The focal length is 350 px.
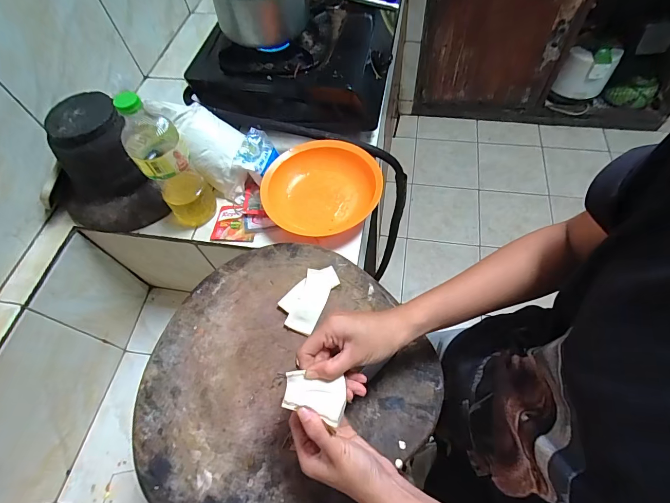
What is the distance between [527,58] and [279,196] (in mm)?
1446

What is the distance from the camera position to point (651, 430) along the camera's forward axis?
0.584 feet

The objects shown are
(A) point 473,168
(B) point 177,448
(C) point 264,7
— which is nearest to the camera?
(B) point 177,448

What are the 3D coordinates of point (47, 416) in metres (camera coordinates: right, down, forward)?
(-0.521, 0.299, 0.639)

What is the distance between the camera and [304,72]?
0.634m

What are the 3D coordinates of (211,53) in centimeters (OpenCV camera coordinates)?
(-22.6, -36.3, 64.6)

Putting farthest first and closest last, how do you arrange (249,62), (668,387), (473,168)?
(473,168), (249,62), (668,387)

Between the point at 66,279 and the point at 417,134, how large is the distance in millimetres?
1520

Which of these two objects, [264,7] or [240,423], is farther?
[264,7]

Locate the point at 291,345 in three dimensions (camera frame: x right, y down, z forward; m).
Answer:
(-0.058, 0.124, 0.464)

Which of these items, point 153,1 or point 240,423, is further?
point 153,1

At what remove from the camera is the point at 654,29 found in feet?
4.950

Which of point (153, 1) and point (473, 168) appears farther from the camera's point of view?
point (473, 168)

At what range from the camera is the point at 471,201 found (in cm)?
153.7

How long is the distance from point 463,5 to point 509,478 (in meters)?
1.604

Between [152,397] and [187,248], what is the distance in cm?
28.4

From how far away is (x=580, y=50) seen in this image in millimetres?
1485

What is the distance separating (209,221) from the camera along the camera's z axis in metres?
0.627

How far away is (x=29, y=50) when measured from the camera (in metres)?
0.570

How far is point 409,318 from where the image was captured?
0.344 metres

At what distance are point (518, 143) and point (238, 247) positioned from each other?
154.5 centimetres

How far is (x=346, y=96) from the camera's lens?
0.643 m

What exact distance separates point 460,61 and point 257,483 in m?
1.724
